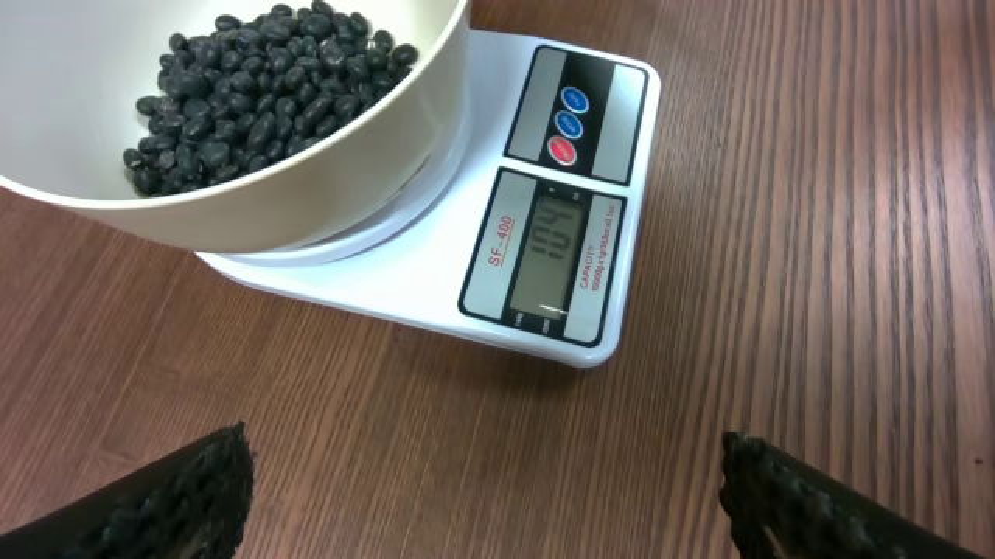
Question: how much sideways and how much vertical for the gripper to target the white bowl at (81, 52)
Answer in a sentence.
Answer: I'd say 0.159 m to the left and 0.067 m up.

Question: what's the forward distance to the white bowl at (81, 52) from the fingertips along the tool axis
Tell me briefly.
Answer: 0.139 m ahead.

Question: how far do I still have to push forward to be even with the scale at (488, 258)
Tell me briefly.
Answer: About 0.113 m, forward only.

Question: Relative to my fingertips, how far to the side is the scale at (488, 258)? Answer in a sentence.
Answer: I'd say 0.004 m to the left.

